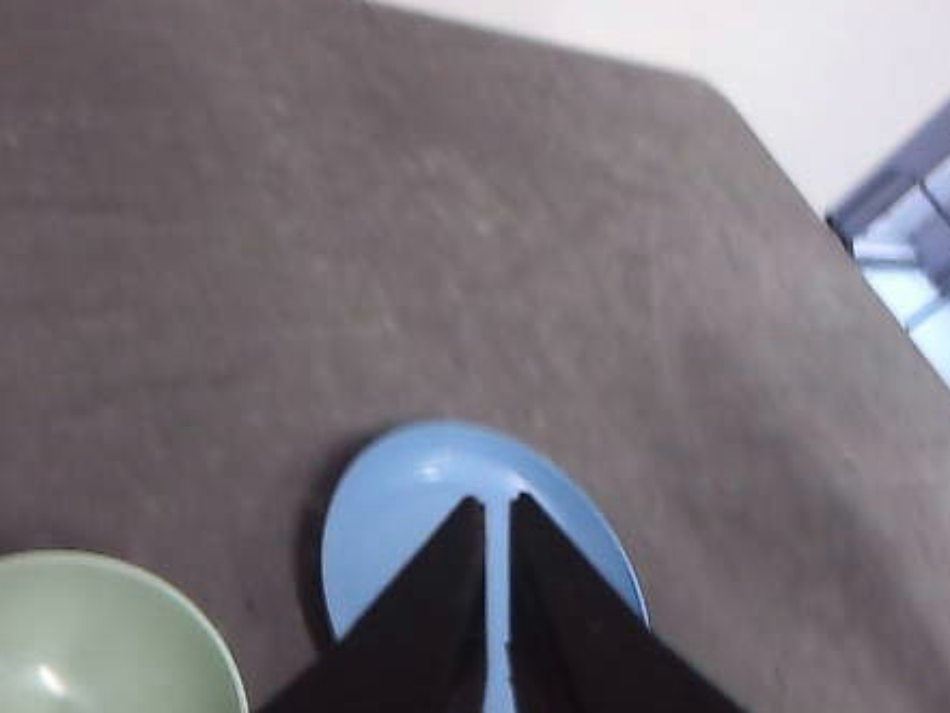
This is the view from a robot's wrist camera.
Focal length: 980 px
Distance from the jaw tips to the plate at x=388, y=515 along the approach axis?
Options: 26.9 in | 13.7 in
13.7 in

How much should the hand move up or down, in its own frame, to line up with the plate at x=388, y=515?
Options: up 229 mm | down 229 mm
down 229 mm

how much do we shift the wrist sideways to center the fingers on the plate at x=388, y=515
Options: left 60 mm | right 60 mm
left 60 mm

